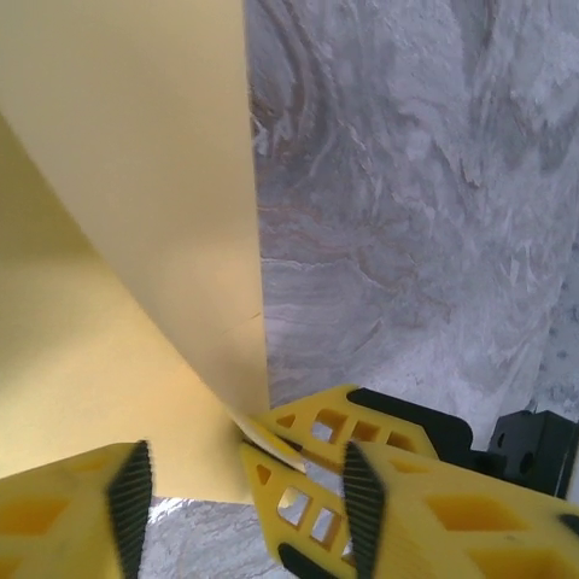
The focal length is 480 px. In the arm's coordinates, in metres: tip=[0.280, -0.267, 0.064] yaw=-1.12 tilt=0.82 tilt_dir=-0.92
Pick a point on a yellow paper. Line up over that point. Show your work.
Yellow paper: at (59, 368)
Spot straight below the gripper: (109, 382)
Error right in the picture ~ -0.014 m
Error up in the picture ~ 0.009 m
Picture right, in the arm's axes = (cos(yaw), sin(yaw)) = (cos(-1.12), sin(-1.12)) = (0.436, -0.900)
Picture up, in the arm's axes = (-sin(yaw), cos(yaw)) = (0.900, 0.436)
Move = error right * picture right + error up * picture up = -0.014 * (0.436, -0.900) + 0.009 * (0.900, 0.436) = (0.002, 0.017) m
New position = tip + move = (0.280, -0.267) + (0.002, 0.017) = (0.282, -0.250) m
Length of the move = sqrt(0.002**2 + 0.017**2) = 0.017 m
Lined up before moving (within 0.02 m)? 0.017 < 0.02, so yes
